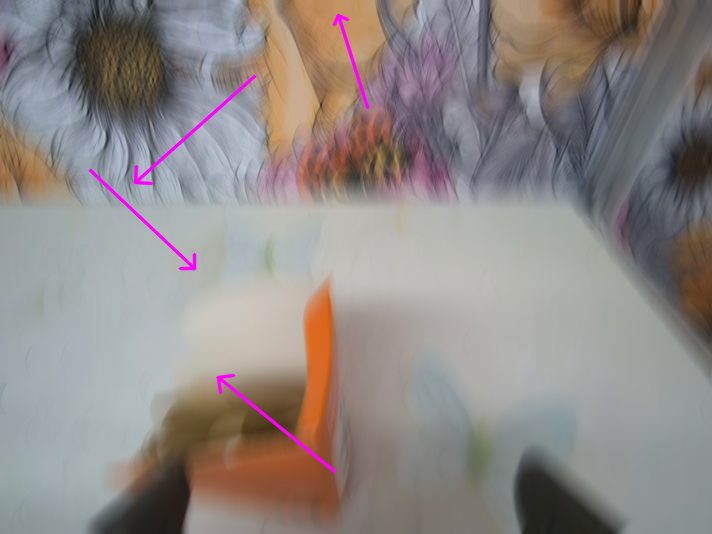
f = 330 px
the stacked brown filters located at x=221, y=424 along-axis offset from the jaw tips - 3.1 centimetres
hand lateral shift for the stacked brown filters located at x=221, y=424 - 4.9 centimetres to the left
